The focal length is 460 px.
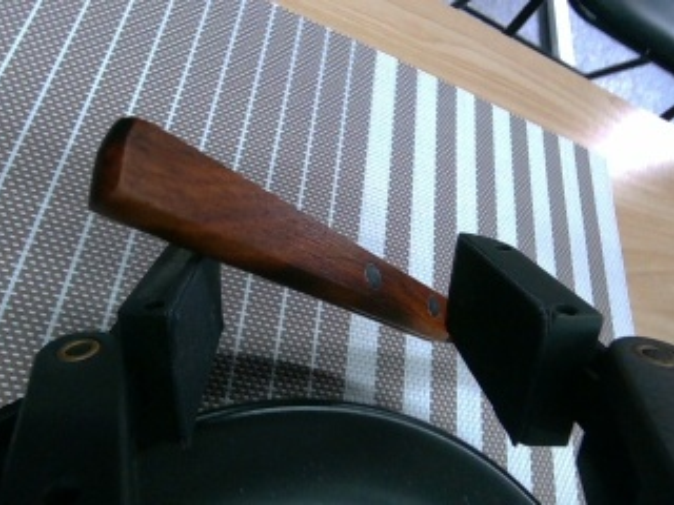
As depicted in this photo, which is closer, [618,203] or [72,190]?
[72,190]

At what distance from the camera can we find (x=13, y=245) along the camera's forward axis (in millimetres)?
115

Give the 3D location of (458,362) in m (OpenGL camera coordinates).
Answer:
(0.044, -0.041, -0.172)

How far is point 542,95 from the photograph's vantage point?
0.260 meters

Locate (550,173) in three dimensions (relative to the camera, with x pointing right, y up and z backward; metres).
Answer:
(0.106, 0.039, -0.238)

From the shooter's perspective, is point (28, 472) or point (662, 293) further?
point (662, 293)

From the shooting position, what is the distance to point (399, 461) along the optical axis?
12.8cm

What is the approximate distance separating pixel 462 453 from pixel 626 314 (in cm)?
14.3

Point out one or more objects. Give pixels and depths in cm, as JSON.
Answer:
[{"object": "black plate", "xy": [323, 451], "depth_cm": 10.2}]

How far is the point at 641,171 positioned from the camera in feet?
0.920

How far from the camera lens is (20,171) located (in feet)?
0.399

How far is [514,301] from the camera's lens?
85mm

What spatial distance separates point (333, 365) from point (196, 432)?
0.224 feet

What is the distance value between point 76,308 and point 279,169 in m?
0.081

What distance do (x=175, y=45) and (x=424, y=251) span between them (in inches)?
4.75

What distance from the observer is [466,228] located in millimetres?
197

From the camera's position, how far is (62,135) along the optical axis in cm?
13.0

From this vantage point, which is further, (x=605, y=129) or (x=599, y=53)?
(x=599, y=53)
